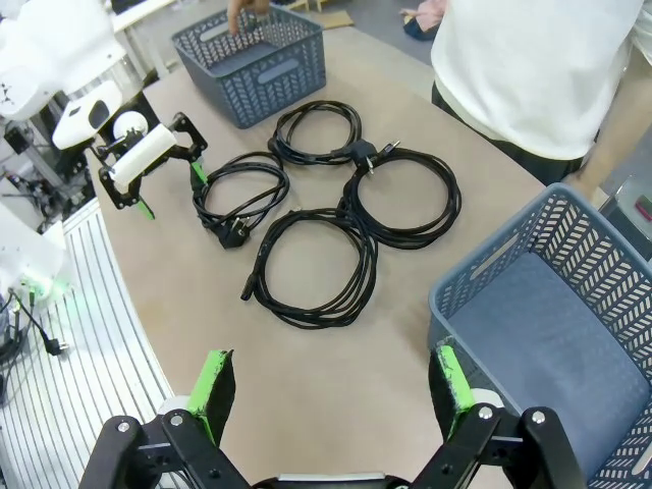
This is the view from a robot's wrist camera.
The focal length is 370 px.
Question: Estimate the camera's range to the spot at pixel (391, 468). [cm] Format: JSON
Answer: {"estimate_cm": 34.3}

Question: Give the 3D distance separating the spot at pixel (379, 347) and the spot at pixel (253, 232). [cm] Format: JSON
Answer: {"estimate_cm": 24.2}

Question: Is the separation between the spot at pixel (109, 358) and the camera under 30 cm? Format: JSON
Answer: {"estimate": false}

